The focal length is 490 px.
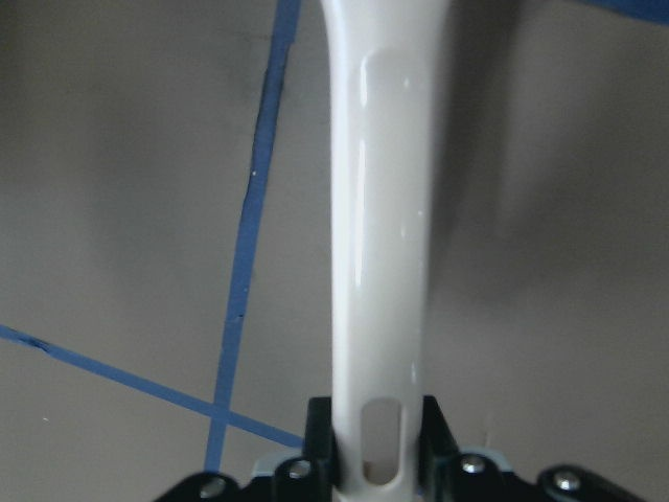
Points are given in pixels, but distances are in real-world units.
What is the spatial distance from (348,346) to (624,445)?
0.170 m

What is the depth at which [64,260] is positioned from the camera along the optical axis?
0.262 m

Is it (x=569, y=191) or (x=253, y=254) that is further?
(x=253, y=254)

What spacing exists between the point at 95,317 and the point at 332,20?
221 mm

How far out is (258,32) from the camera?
0.197 metres

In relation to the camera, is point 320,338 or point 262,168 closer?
point 262,168

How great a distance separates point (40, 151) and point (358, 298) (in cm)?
20.2

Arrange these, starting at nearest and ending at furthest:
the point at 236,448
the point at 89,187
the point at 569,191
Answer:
the point at 569,191, the point at 89,187, the point at 236,448

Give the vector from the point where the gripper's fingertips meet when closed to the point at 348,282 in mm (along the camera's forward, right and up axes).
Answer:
(-33, -9, 50)

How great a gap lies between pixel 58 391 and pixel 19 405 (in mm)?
38

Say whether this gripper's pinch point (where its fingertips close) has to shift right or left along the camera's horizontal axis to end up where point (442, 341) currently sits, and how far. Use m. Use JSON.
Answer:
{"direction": "right", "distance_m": 0.037}

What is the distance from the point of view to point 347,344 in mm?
130

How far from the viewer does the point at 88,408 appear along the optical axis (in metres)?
0.298

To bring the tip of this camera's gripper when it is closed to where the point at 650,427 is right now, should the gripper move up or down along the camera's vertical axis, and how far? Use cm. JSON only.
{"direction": "down", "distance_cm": 2.0}

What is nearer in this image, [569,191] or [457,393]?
[569,191]

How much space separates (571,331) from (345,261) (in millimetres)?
131

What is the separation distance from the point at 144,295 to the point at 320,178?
4.66 inches

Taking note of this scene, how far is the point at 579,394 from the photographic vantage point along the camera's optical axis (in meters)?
0.218

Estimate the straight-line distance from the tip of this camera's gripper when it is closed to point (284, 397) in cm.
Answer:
10.7

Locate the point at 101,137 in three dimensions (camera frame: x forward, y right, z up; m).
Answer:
(0.231, -0.111, 0.055)

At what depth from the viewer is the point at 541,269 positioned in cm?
20.2

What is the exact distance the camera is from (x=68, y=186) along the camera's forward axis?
0.245 m

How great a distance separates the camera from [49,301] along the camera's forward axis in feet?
0.902

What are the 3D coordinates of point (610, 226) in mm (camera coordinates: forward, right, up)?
(190, 108, 10)

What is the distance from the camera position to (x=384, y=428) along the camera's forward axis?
0.438 ft

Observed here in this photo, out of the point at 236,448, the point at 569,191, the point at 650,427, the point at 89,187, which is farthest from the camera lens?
the point at 236,448

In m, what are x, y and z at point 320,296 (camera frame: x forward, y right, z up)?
(0.232, -0.007, -0.021)
